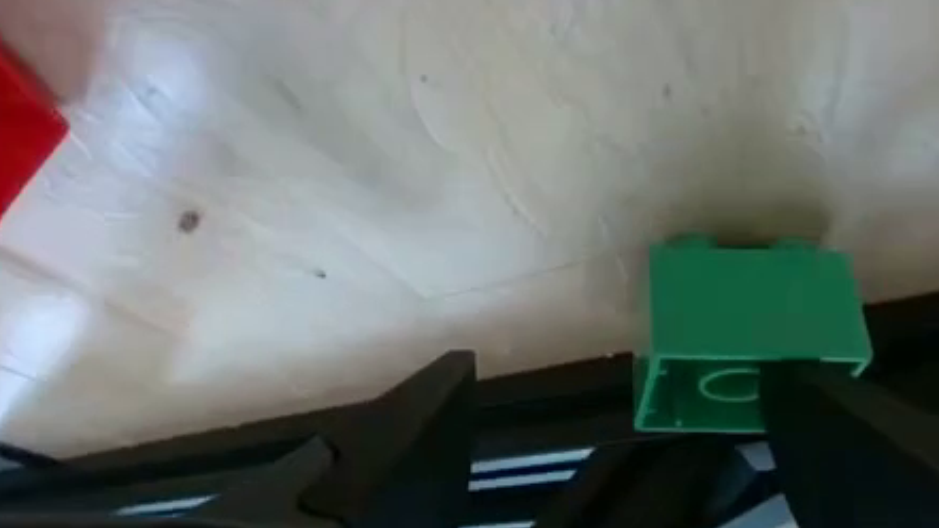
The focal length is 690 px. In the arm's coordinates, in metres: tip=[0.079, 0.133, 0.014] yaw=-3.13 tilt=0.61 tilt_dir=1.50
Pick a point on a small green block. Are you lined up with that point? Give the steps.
Small green block: at (748, 335)
Going straight down, the gripper lands at: (617, 249)
Error right in the image ≈ 0.019 m
Error up in the image ≈ 0.010 m (measured parallel to the ground, though from here the point appears below the landing spot)
Image right, in the arm's axes = (cos(yaw), sin(yaw)) = (cos(-3.13), sin(-3.13)) = (-1.000, -0.012)
Image up, in the arm's axes = (-sin(yaw), cos(yaw)) = (0.012, -1.000)
Move = error right × image right + error up × image up = 0.019 × (-1.000, -0.012) + 0.010 × (0.012, -1.000) = (-0.019, -0.010) m
Target = tip + move = (0.079, 0.133) + (-0.019, -0.010) = (0.060, 0.123) m
Distance to move = √((-0.019)² + (-0.010)²) = 0.021 m
Lined up (within 0.02 m)? 0.021 ≥ 0.02, so no
